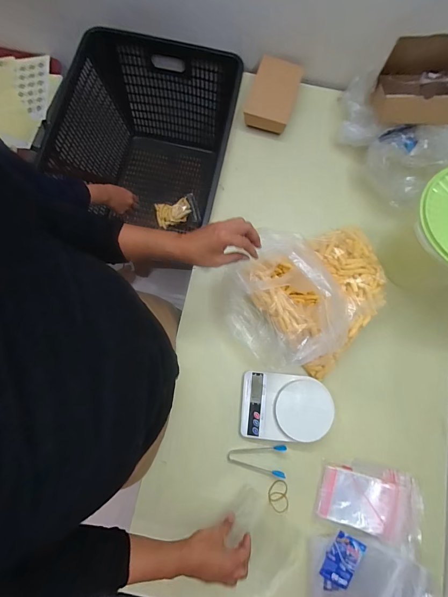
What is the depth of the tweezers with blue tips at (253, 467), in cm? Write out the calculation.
Opposite edges: (231, 450), (284, 452)
Physical size ≈ 10.5 cm
Size in the image = sqrt((284 - 231)^2 + (452 - 450)^2) = 53 px
Focal length ≈ 310 px
Distance from the camera = focal length * physical size / size in the image = 310 * 10.5 / 53 = 61.4 cm
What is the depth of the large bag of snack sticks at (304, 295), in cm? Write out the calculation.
Opposite edges: (224, 301), (384, 301)
Physical size ≈ 32.0 cm
Size in the image = 384 - 224 = 160 px
Distance from the camera = focal length * physical size / size in the image = 310 * 32.0 / 160 = 62.0 cm
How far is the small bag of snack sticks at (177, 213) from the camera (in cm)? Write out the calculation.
Opposite edges: (156, 218), (198, 208)
Physical size ≈ 14.2 cm
Size in the image = sqrt((198 - 156)^2 + (218 - 208)^2) = 43 px
Distance from the camera = focal length * physical size / size in the image = 310 * 14.2 / 43 = 102.4 cm
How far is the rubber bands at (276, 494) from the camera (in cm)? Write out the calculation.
Opposite edges: (277, 479), (279, 513)
Physical size ≈ 6.7 cm
Size in the image = sqrt((279 - 277)^2 + (513 - 479)^2) = 34 px
Distance from the camera = focal length * physical size / size in the image = 310 * 6.7 / 34 = 61.1 cm
